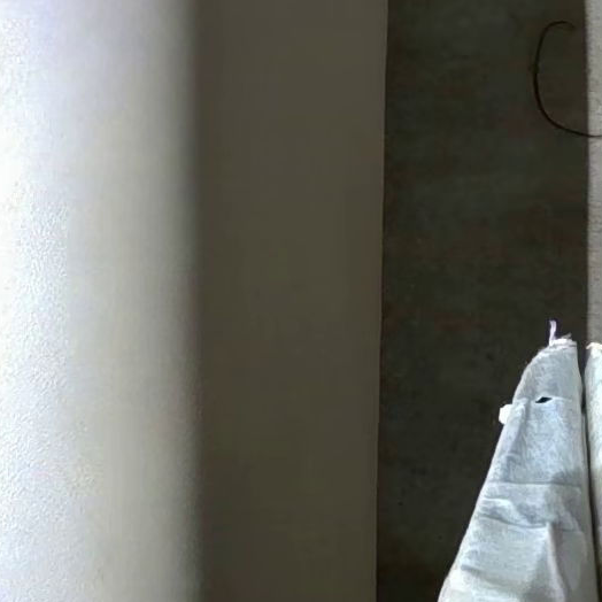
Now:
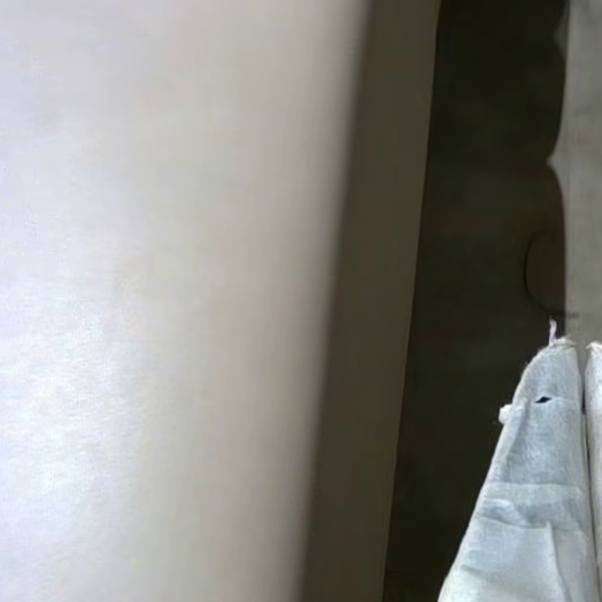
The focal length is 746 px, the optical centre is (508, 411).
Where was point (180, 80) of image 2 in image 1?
out of view
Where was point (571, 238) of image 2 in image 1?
[595, 28]
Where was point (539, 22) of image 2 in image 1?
out of view
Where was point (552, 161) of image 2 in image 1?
out of view
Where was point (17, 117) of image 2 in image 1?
out of view
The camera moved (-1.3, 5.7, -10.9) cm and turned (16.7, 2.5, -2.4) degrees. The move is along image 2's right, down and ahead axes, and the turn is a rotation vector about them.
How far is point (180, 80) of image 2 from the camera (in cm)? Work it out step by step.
Match in image 1: out of view, so can't triangulate
Depth by eye ~ 27.6 cm
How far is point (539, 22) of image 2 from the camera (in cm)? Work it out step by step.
Match in image 1: out of view, so can't triangulate
Depth by eye ~ 82.1 cm
